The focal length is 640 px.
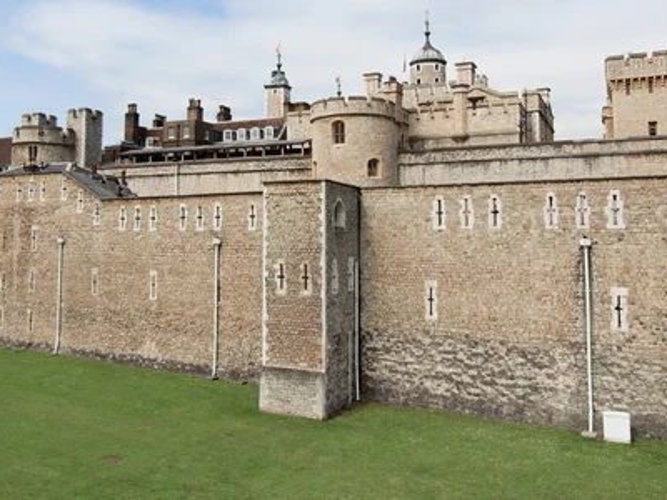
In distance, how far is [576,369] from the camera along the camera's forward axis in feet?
58.6

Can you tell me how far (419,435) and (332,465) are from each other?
318cm

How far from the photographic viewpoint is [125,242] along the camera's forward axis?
25491mm

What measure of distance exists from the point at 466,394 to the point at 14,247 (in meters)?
21.3

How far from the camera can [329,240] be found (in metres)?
19.2

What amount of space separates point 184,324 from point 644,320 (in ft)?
49.9

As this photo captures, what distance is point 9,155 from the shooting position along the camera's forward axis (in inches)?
1801

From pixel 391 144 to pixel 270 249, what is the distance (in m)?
8.81

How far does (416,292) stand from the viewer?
1997 cm

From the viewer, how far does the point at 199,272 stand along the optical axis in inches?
930

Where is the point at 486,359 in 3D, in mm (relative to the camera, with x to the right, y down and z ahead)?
(4428, 3177, 18938)

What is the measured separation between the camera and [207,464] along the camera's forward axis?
49.1ft

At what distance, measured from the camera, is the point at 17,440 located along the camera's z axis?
16242 millimetres

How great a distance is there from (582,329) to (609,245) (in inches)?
93.3

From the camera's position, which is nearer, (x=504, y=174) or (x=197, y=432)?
(x=197, y=432)

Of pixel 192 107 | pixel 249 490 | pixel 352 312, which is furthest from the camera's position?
pixel 192 107

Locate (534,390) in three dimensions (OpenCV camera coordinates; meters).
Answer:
(5.62, 3.95, 18.31)

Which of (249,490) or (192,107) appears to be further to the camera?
(192,107)

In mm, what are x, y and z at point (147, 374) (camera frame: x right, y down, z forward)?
(-6882, 4595, 23593)

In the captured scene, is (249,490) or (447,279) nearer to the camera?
(249,490)

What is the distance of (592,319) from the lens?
1774cm

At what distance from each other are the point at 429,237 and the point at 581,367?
5614mm

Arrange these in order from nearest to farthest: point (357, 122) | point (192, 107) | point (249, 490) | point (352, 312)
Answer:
point (249, 490) → point (352, 312) → point (357, 122) → point (192, 107)
